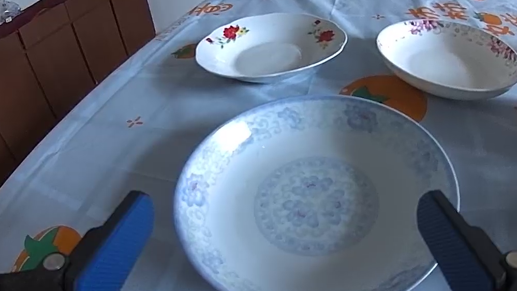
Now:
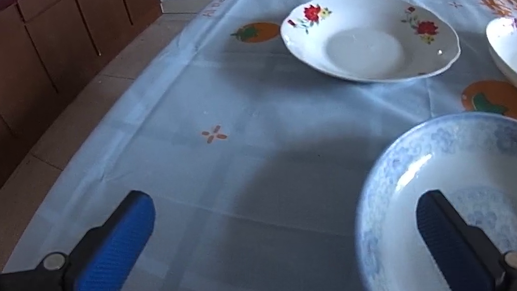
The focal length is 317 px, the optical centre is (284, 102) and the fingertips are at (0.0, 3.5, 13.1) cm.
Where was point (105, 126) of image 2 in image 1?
[67, 119]
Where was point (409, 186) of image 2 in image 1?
[252, 152]
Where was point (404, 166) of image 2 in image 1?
[249, 136]
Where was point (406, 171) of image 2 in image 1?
[251, 140]
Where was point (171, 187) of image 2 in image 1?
[98, 154]
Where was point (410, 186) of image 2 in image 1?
[253, 152]
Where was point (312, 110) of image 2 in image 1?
[206, 104]
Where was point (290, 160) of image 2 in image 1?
[180, 136]
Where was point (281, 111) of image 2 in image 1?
[184, 104]
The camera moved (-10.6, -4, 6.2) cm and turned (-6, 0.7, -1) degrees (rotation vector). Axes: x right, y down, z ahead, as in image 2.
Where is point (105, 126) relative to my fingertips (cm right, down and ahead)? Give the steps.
Same point in image 1: (67, 119)
Lens distortion: too large to triangulate
Depth ≈ 26.1 cm
Right of the camera ≈ -16.6 cm
Down from the camera ≈ 2.1 cm
Offset = (right, down, depth) - fingertips = (-16.6, 2.1, 26.1) - (0.0, 3.5, 13.1) = (-16.6, -1.4, 13.0) cm
Would the fingertips close on that exact spot? no
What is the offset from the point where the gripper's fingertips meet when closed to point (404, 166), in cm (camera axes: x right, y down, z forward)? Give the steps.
Same point in image 1: (249, 136)
Lens distortion: small
With the camera's turn undone = (249, 136) rotated by (6, -0.7, 1) degrees = (245, 102)
Shift in x = 245 - 404 = -159 px
Pixels from centre = 245 - 284 = -39 px
Depth = (focal length · move right - pixels from centre · move ahead) / shift = (317 · (-10.6) - (-39) · 6.2) / (-159) = (-3360.2 - (-241.8)) / (-159) = -3118.4 / (-159) = 19.6 cm
Right of the camera ≈ 8.0 cm
Down from the camera ≈ 4.2 cm
Offset = (right, down, depth) - fingertips = (8.0, 4.2, 19.6) - (0.0, 3.5, 13.1) = (8.0, 0.7, 6.5) cm
Would the fingertips close on that exact spot? no
